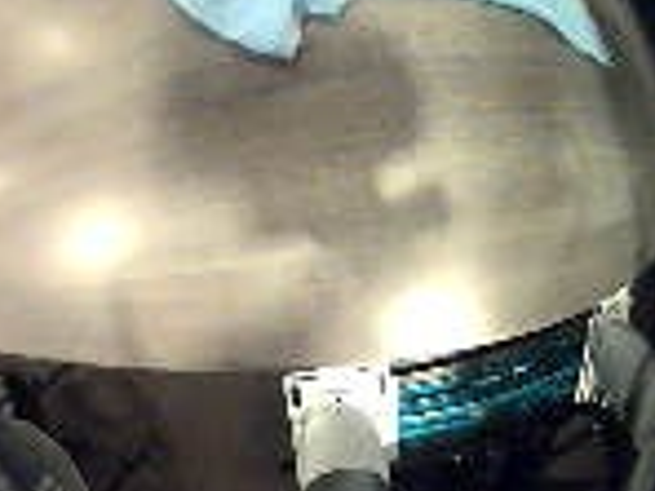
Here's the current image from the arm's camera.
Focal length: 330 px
Depth difference? the spot at pixel (2, 391) vs. the spot at pixel (46, 245). Use inches.
Around 26.4 in
Is the gap between the camera and the spot at pixel (263, 457) smaller than 20 in? Yes or no?
No
Okay, the spot at pixel (267, 298) versus the spot at pixel (59, 413): which one's closer to the camera?
The spot at pixel (267, 298)
